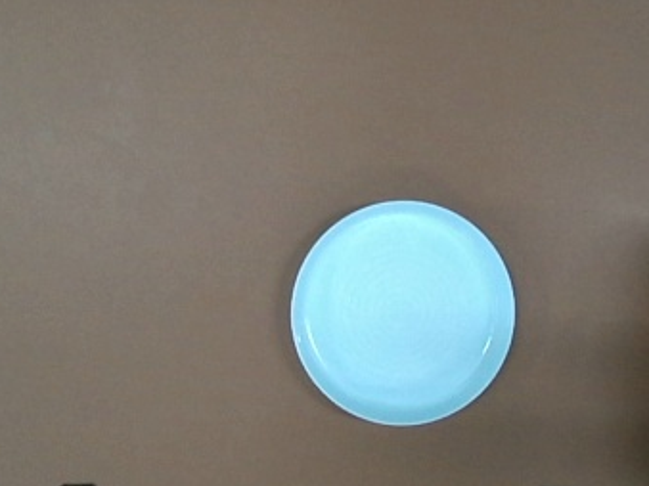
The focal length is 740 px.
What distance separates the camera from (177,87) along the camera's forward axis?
0.624 meters

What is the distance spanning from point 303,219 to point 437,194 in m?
0.116

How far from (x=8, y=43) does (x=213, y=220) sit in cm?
22.1

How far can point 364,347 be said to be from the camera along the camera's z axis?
24.39 inches

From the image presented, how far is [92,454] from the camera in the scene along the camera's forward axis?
618 mm

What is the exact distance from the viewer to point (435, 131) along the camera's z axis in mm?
632

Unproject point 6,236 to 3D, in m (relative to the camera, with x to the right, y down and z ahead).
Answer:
(-0.259, -0.006, 0.618)

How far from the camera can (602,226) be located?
636 mm

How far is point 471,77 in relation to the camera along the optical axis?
24.93 inches

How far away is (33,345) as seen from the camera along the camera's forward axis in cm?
61.8

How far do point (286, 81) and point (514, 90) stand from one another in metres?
0.196

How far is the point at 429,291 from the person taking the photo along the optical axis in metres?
0.623

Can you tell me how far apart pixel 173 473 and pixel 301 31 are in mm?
385

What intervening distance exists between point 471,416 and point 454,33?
0.329 meters

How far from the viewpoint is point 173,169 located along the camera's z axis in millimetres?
623

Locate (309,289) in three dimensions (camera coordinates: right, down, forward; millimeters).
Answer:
(-12, 39, 615)

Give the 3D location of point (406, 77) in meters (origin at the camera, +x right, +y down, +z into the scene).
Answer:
(0.071, -0.141, 0.631)

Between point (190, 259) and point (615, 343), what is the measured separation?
14.68 inches
